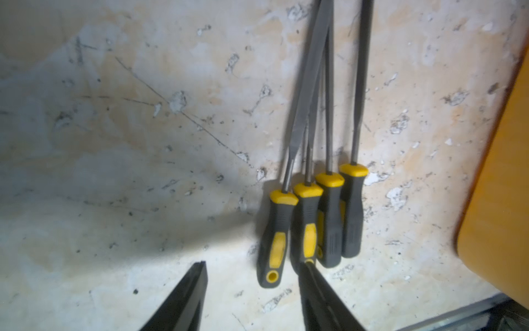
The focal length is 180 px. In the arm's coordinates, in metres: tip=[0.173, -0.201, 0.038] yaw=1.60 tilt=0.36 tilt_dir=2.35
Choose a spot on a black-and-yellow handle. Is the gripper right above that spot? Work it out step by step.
Black-and-yellow handle: pixel (353, 173)
Spot straight below the gripper: (245, 239)
Offset right in the picture ≈ 0.065 m
Offset up in the picture ≈ 0.041 m
Picture right, in the arm's axes = (cos(yaw), sin(yaw)) = (cos(1.60), sin(1.60)) = (-0.029, 1.000)
Picture up, in the arm's axes = (-sin(yaw), cos(yaw)) = (-1.000, -0.029)
Move = offset right · picture right + offset up · picture up = 0.065 · (-0.029, 1.000) + 0.041 · (-1.000, -0.029) = (-0.043, 0.064) m
New position = tip + move = (0.173, -0.201) + (-0.043, 0.064) = (0.130, -0.137) m
Length of the move = √((-0.043)² + 0.064²) = 0.077 m
Lined up (within 0.02 m)? 0.077 ≥ 0.02, so no
